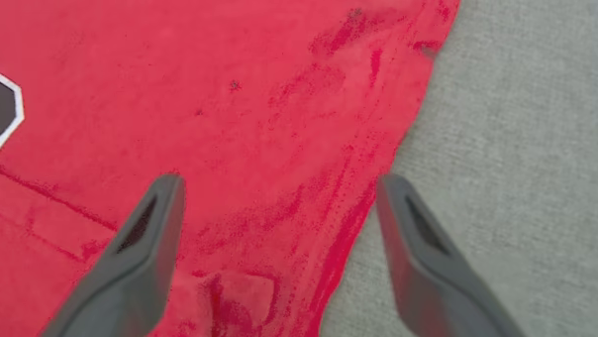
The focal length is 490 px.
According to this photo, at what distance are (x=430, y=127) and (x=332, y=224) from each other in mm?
62

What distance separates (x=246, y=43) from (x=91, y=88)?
0.226 feet

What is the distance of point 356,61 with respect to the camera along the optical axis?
214 mm

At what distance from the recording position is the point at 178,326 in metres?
0.163

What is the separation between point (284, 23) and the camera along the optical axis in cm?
21.9

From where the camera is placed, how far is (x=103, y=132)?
19.1cm

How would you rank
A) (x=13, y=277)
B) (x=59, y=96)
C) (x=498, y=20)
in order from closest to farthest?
(x=13, y=277), (x=59, y=96), (x=498, y=20)

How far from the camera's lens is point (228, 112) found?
199mm

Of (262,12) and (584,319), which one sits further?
(262,12)

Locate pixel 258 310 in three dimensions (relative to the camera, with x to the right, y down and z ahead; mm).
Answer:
(-14, 49, 169)

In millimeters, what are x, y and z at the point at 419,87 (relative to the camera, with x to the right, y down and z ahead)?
(51, -35, 210)

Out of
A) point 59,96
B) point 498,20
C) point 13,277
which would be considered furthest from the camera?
point 498,20

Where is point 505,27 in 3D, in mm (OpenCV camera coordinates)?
(97, -67, 233)

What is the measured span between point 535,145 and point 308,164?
9.7 centimetres

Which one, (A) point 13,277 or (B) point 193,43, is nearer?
(A) point 13,277

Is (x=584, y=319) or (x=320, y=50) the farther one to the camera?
(x=320, y=50)

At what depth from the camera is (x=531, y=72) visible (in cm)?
22.4

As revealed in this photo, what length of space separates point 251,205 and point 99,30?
0.107m

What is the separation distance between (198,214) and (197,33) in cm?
8.5

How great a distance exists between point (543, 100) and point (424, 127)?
0.058 m

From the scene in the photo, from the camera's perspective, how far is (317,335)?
0.171 m

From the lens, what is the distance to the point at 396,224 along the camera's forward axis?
0.092m

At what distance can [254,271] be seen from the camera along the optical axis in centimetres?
17.5
